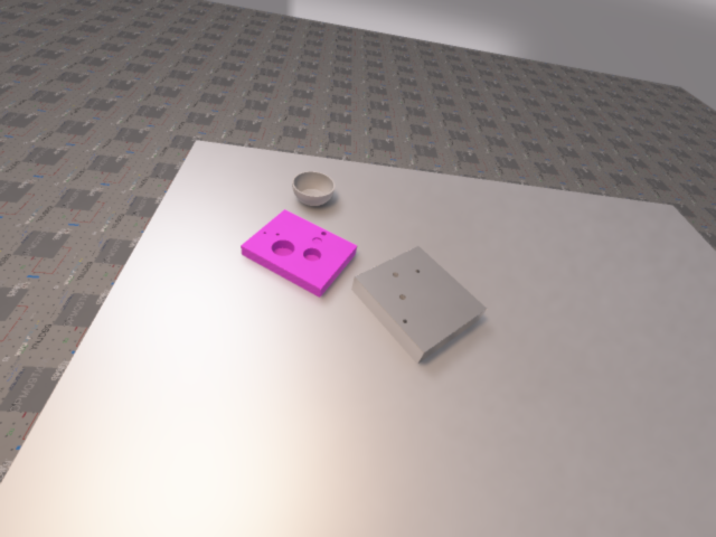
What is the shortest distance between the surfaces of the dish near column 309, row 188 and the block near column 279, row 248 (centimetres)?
4.1 centimeters
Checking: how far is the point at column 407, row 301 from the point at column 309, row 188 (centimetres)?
31.3 centimeters
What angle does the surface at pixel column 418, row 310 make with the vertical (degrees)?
90 deg
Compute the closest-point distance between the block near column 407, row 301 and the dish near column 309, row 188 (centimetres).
17.3 centimeters
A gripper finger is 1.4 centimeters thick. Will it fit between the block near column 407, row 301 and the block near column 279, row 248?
Yes
